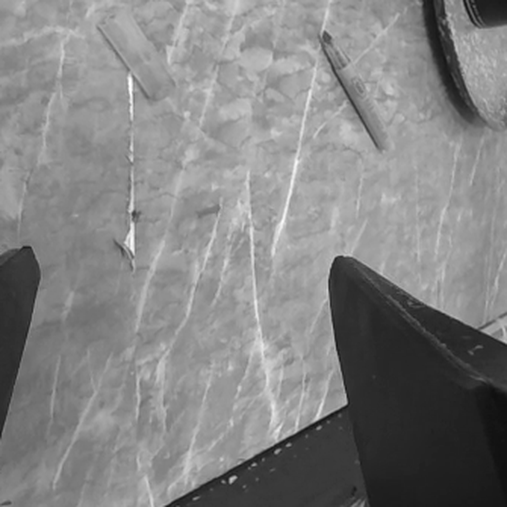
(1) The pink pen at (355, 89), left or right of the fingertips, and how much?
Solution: Estimate: 9.5 cm right.
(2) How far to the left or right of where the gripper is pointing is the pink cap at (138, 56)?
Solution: Around 2.2 cm left.
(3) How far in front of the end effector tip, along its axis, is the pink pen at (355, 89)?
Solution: 20.2 cm or so.
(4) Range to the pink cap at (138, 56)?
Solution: 23.7 cm or so.
